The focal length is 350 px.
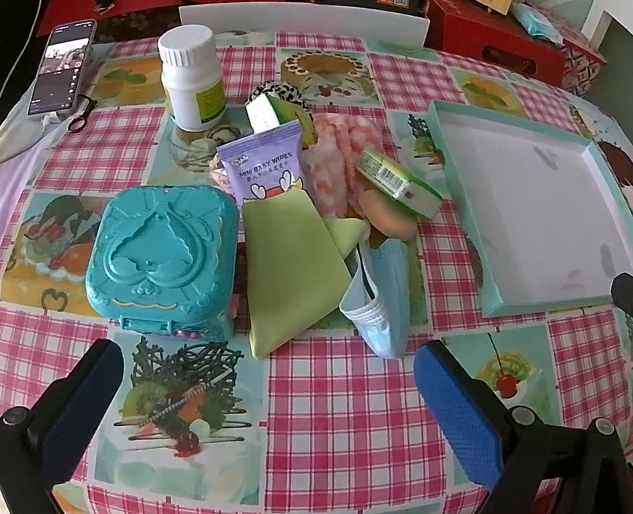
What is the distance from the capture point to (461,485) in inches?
7.41

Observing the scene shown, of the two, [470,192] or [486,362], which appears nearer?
[486,362]

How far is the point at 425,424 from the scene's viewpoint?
21.1 cm

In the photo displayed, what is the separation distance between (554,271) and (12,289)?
0.500m

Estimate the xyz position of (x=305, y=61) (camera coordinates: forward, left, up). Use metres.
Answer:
(0.385, 0.006, 0.246)

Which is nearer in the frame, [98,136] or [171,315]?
[171,315]

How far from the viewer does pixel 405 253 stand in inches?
9.76

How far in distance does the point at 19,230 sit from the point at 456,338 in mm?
389

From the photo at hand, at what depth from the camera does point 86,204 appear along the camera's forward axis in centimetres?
25.9

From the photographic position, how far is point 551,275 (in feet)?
0.916

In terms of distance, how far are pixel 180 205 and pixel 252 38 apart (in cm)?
35.4

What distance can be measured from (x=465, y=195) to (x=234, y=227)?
0.199 m

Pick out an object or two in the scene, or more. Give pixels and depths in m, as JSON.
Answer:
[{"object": "blue face mask", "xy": [380, 307], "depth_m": 0.181}, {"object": "green cloth", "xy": [290, 274], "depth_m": 0.212}, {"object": "teal plastic case", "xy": [161, 251], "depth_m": 0.159}, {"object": "pink fluffy fabric", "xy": [337, 164], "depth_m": 0.262}]

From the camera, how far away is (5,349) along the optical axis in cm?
18.7

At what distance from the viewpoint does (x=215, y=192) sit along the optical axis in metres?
0.181

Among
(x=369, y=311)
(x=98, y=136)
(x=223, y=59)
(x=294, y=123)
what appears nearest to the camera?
(x=369, y=311)

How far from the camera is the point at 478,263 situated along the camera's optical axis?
25.3 centimetres

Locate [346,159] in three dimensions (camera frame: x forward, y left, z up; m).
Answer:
(0.269, -0.025, 0.078)
